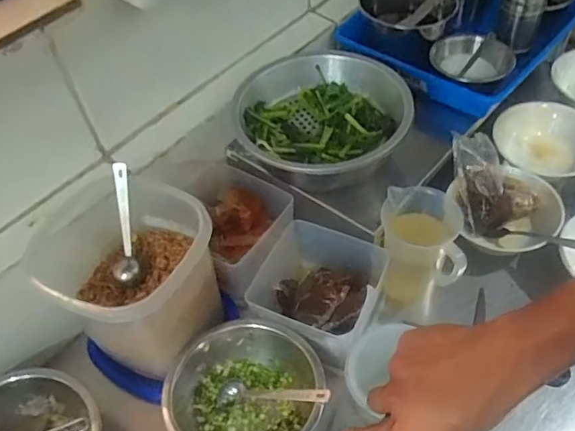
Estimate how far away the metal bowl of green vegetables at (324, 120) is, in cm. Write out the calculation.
Edges: (232, 120), (413, 120)
Actual size ≈ 23.5 cm
Size in pixels = 413 - 232 = 181 px
Focal length ≈ 540 px
Distance from the camera = focal length × actual size / size in pixels = 540 × 23.5 / 181 = 70.1 cm
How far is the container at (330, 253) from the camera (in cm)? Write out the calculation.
Edges: (259, 267), (370, 322)
Actual size ≈ 15.5 cm
Size in pixels = √((370 - 259)² + (322 - 267)²) = 124 px
Distance from the camera = focal length × actual size / size in pixels = 540 × 15.5 / 124 = 67.5 cm
